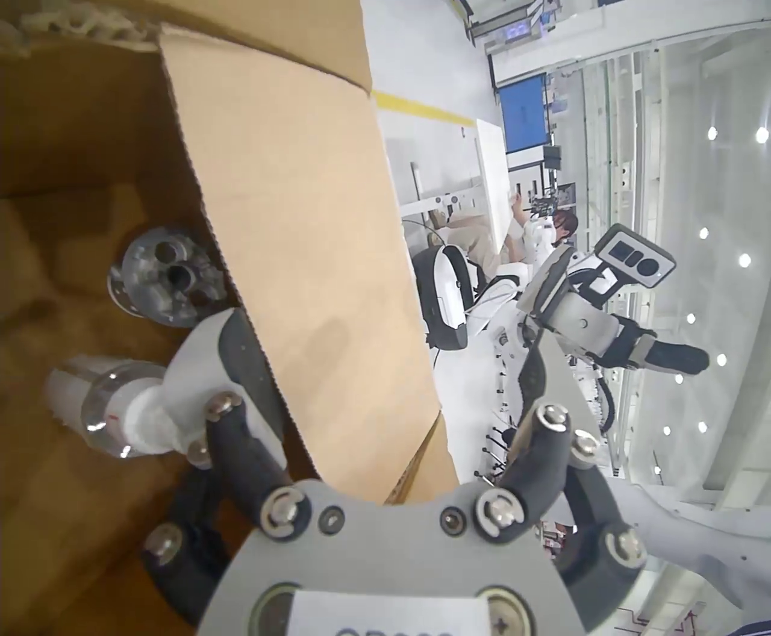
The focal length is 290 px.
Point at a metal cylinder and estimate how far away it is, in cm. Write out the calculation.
Pixel: (165, 283)
Opposite edges: (143, 317), (201, 247)
Size in the image = sqrt((201 - 143)^2 + (317 - 247)^2) = 91 px
Real size ≈ 5.6 cm
Depth = focal length * real size / size in the image = 290 * 5.6 / 91 = 17.8 cm
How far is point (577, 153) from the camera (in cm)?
634.2
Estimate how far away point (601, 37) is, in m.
4.543
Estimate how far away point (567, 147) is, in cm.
635.4
